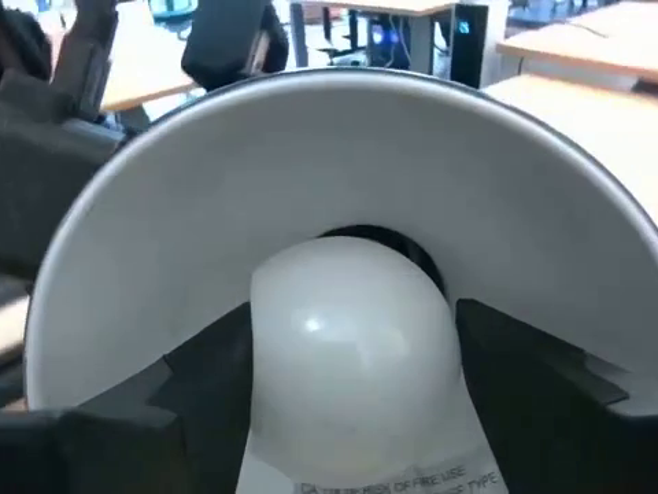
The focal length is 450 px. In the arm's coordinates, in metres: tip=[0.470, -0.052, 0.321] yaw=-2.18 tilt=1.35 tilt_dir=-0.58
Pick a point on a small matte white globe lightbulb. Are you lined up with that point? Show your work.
Small matte white globe lightbulb: at (355, 350)
Where the gripper would land if lowered vertically: (375, 323)
Offset right in the picture ≈ -0.005 m
Offset up in the picture ≈ -0.018 m
Picture right, in the arm's axes = (cos(yaw), sin(yaw)) = (cos(-2.18), sin(-2.18)) = (-0.572, -0.820)
Picture up, in the arm's axes = (-sin(yaw), cos(yaw)) = (0.820, -0.572)
Move = offset right · picture right + offset up · picture up = -0.005 · (-0.572, -0.820) + (-0.018) · (0.820, -0.572) = (-0.012, 0.014) m
Target = tip + move = (0.470, -0.052) + (-0.012, 0.014) = (0.458, -0.038) m
Length of the move = √((-0.012)² + 0.014²) = 0.018 m
Lined up (within 0.02 m)? 0.018 < 0.02, so yes
